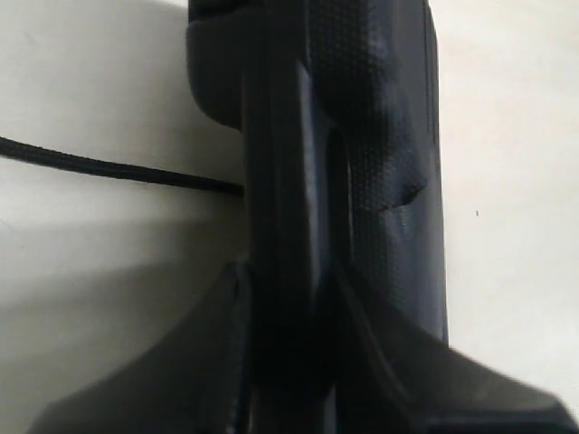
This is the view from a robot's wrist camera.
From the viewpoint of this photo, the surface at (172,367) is 2.7 inches away.
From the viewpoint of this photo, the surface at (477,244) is 16.3 inches away.
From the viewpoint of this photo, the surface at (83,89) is 7.9 inches away.
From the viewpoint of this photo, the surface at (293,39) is 3.8 inches away.
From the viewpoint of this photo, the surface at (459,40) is 16.6 inches away.
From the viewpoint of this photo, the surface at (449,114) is 15.8 inches away.
